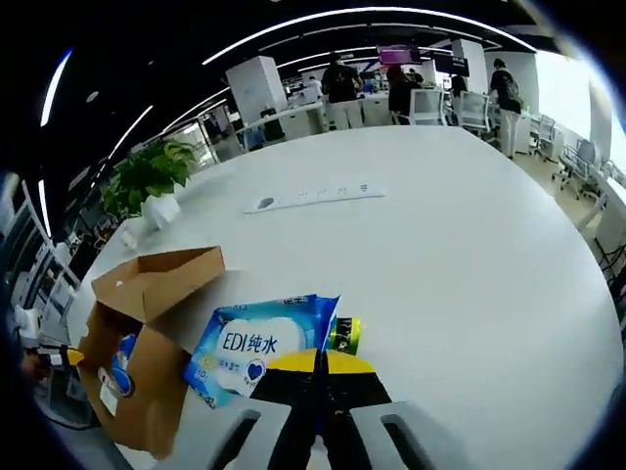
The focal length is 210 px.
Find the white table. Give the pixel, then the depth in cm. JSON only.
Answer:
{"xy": [469, 255], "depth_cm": 22.5}

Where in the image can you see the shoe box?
[133,324]

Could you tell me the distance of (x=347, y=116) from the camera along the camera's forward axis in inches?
87.81

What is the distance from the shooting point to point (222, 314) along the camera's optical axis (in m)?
0.177

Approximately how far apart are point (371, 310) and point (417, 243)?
12.0cm

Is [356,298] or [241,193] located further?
[241,193]

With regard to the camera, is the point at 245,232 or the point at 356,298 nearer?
the point at 356,298

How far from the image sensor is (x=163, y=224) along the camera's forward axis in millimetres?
572

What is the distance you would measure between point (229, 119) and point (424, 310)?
6.337m

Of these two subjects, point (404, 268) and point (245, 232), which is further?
point (245, 232)

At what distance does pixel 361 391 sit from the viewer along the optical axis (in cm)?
6.7

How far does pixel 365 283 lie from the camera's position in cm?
24.2

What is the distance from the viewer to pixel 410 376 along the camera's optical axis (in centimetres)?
15.3

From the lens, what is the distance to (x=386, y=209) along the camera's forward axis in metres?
0.334

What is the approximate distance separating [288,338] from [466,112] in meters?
3.240

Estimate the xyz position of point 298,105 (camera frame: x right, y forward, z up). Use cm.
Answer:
(-54.0, 397.8, 348.9)

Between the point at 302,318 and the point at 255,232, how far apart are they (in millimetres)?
275

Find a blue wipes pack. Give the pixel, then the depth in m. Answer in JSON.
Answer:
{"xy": [256, 349], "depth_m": 0.139}

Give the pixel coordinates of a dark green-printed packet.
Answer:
[344, 333]

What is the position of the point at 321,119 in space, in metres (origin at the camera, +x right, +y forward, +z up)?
(-0.005, 2.767, 2.080)

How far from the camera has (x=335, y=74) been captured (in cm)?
181.7
